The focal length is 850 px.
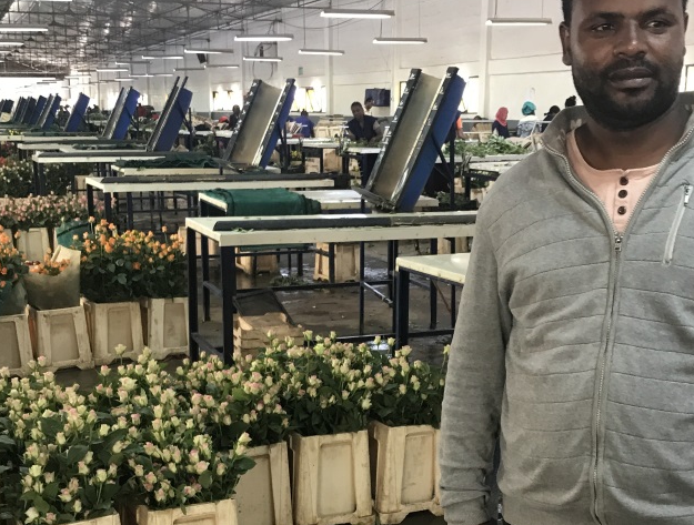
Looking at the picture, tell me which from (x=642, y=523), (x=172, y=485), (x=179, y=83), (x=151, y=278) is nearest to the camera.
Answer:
(x=642, y=523)

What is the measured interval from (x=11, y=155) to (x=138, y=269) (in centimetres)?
1028

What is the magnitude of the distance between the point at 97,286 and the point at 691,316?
4468 mm

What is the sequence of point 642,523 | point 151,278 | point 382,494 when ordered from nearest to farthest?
point 642,523 < point 382,494 < point 151,278

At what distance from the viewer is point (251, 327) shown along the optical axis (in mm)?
4790

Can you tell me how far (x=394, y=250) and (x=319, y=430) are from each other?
2525 millimetres

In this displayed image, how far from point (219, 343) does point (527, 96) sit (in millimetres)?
13388

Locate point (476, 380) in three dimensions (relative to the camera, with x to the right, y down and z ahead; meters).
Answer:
(0.21, 0.19, 1.39)

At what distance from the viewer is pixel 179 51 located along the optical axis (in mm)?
38452

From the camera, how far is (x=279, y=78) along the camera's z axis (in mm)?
30204

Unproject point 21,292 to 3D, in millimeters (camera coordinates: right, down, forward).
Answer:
(-1852, 170, 4878)

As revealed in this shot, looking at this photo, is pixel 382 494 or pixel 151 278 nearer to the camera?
pixel 382 494

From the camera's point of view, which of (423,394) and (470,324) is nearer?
(470,324)

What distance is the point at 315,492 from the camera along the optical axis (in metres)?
3.02

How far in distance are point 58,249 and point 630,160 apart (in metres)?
4.89

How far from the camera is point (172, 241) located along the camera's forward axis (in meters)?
5.50

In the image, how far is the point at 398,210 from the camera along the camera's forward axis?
4585mm

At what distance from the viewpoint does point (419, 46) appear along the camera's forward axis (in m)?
21.6

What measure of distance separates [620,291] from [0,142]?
17638 millimetres

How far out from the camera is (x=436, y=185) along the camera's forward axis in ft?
31.9

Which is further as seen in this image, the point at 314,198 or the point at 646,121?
the point at 314,198

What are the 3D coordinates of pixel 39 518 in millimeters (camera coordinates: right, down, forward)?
(-811, 677, 2265)

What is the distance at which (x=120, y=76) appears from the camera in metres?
47.7
